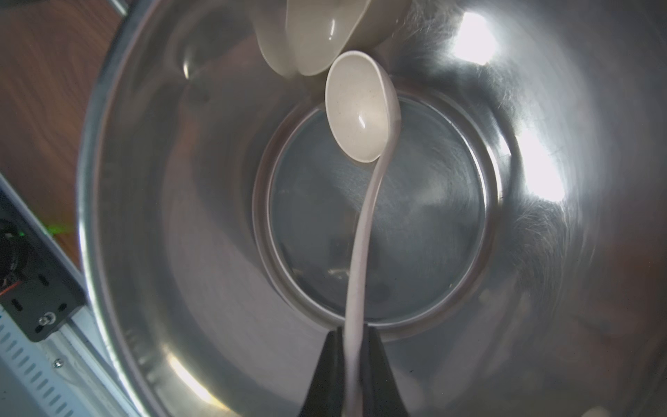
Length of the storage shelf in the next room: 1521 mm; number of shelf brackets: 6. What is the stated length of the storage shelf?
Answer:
1521 mm
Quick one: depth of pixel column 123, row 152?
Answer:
Pixel column 123, row 152 appears at a camera distance of 10.6 centimeters.
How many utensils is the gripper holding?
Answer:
The gripper is holding one utensil.
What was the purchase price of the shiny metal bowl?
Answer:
The price of the bowl cannot be determined from the photo.
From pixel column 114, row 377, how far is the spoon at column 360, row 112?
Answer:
distance from pixel column 114, row 377 to the spoon at column 360, row 112 is roughly 39.7 centimeters
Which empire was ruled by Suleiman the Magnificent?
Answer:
The Ottoman Empire
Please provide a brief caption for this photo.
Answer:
Beige ladle held over a metal bowl
